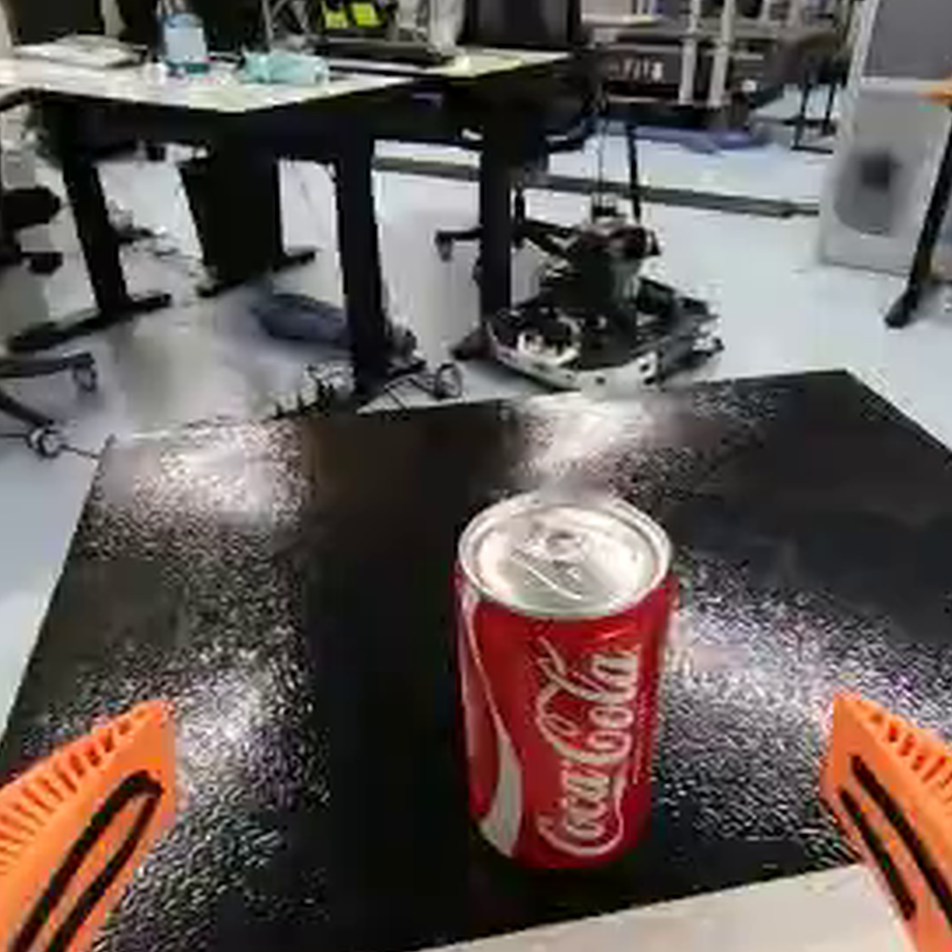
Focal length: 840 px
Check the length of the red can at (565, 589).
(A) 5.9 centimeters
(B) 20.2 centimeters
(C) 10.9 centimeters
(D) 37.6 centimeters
(C) 10.9 centimeters
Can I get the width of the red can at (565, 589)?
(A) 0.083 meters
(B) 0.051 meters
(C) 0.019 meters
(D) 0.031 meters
(B) 0.051 meters
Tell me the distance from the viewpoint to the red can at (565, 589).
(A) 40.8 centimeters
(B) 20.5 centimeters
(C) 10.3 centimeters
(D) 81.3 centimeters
(B) 20.5 centimeters
